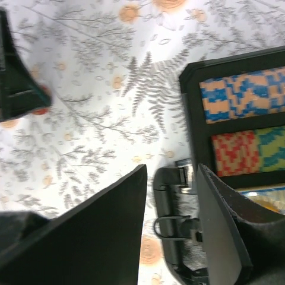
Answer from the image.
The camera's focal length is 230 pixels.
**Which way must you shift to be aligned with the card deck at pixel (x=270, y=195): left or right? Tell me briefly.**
Going by the photo, right.

